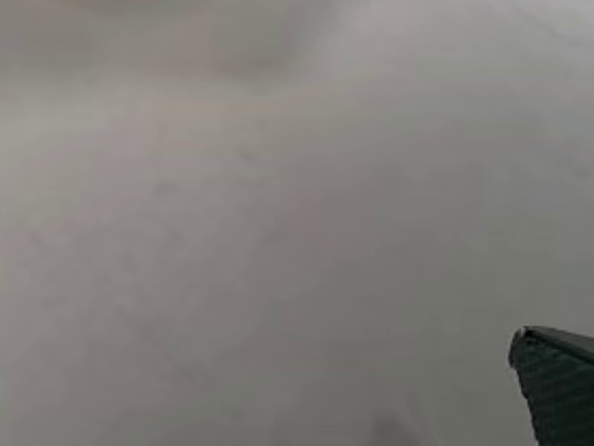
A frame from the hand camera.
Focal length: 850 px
Q: Would you say the spot at pixel (149, 326) lies more than 6 cm from where the camera is?
A: Yes
Q: How far from the camera would you say the spot at pixel (129, 412) is, in centimeters?
A: 11.1 cm
Q: Please tell me whether the spot at pixel (547, 342) or the spot at pixel (221, 294) is farther from the camera.
A: The spot at pixel (221, 294)
Q: So is the spot at pixel (22, 419) further from the camera than 4.4 cm, would you say?
A: Yes
Q: please estimate depth for the spot at pixel (43, 354)
I need it in centimeters.
A: 11.5 cm
